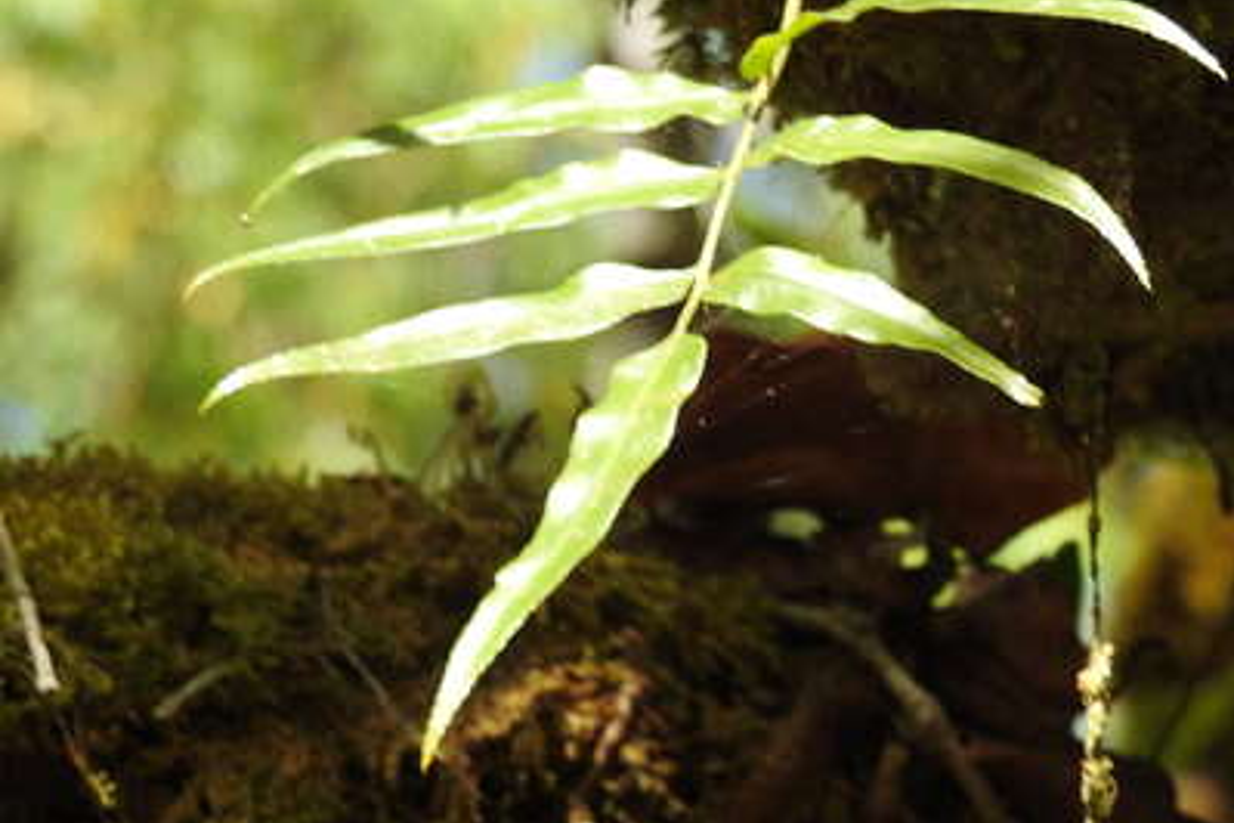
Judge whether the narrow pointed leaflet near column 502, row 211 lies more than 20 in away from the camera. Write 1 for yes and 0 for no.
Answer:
0
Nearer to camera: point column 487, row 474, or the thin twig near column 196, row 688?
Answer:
the thin twig near column 196, row 688
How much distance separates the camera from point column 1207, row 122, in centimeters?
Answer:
approx. 51.5 cm
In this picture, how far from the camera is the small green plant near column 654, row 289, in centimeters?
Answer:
approx. 41.3 cm
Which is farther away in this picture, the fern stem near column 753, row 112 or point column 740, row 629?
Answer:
point column 740, row 629
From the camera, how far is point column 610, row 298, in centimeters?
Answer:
approx. 41.1 cm
